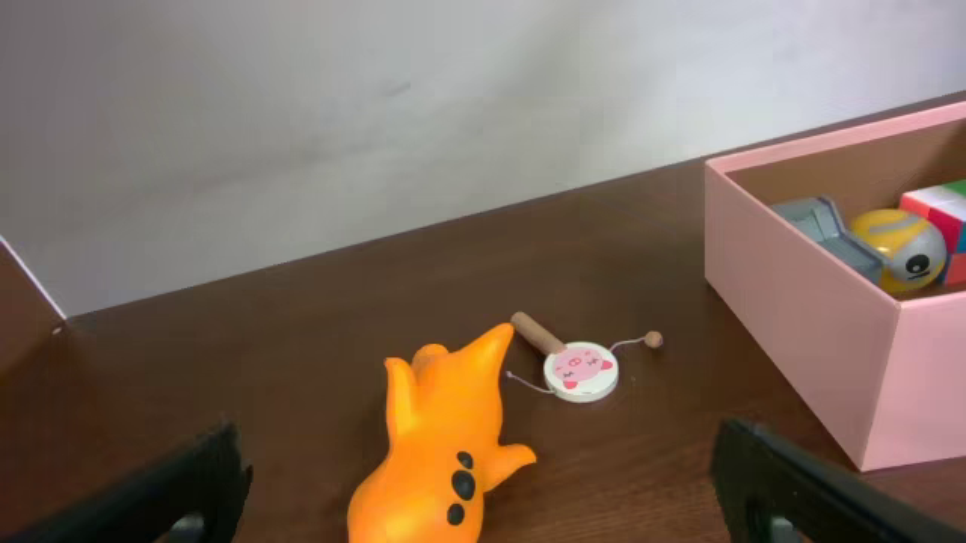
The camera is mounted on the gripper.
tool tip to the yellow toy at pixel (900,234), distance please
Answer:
0.347 m
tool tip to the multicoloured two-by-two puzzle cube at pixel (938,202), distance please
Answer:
0.394 m
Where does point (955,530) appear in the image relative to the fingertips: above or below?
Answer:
below
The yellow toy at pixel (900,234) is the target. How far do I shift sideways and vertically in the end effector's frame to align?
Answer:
right 0.266 m / down 0.042 m
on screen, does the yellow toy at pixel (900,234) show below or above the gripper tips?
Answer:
above
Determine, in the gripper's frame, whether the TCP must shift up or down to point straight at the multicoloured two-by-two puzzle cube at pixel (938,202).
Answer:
down
